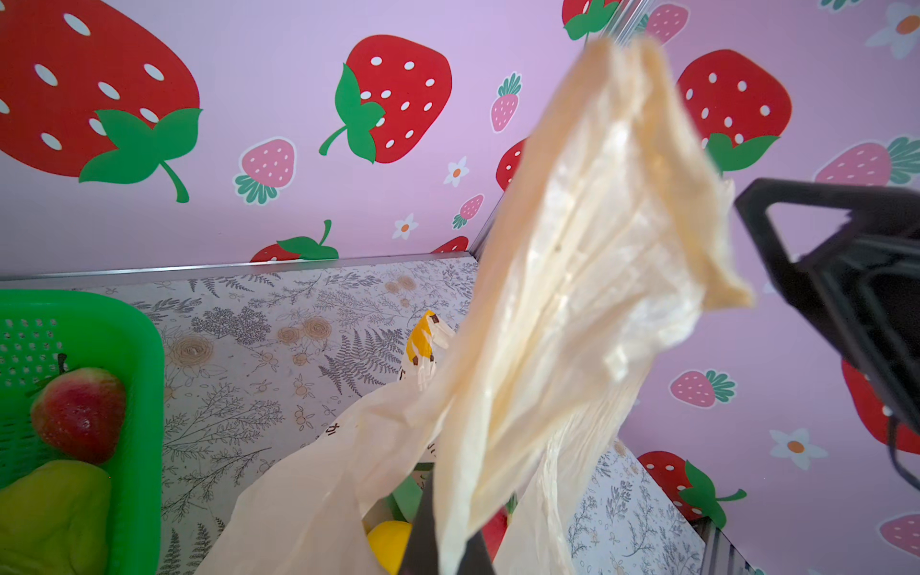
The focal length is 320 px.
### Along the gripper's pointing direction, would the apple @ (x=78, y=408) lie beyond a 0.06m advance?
Yes.

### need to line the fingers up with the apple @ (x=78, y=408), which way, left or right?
Left.

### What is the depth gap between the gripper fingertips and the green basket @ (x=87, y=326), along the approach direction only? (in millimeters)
~177mm.

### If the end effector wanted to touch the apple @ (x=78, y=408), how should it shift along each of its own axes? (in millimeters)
Left by 289mm, down by 96mm, forward by 134mm.

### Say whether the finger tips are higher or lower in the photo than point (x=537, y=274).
Lower.

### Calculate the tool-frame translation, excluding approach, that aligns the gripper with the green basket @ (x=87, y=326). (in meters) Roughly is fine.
Left by 0.30m, down by 0.05m.

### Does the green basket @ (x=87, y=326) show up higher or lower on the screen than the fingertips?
Higher.

